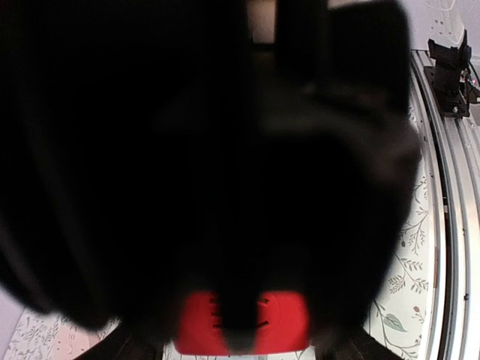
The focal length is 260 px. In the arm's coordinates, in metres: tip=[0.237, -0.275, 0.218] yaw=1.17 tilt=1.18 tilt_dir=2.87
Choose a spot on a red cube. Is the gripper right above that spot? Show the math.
Red cube: at (281, 326)
Where the gripper would land: (296, 342)
Error right in the image ≈ 0.017 m (measured parallel to the ground, though from here the point appears left of the landing spot)
Error up in the image ≈ -0.008 m (measured parallel to the ground, though from here the point appears above the landing spot)
Image right, in the arm's axes = (cos(yaw), sin(yaw)) = (cos(1.17), sin(1.17)) = (0.390, 0.921)
Image up, in the arm's axes = (-sin(yaw), cos(yaw)) = (-0.921, 0.390)
Move = error right · image right + error up · image up = 0.017 · (0.390, 0.921) + (-0.008) · (-0.921, 0.390) = (0.014, 0.013) m
New position = tip + move = (0.237, -0.275) + (0.014, 0.013) = (0.251, -0.262) m
Length of the move = √(0.014² + 0.013²) = 0.019 m
Lined up (within 0.02 m)? 0.019 < 0.02, so yes
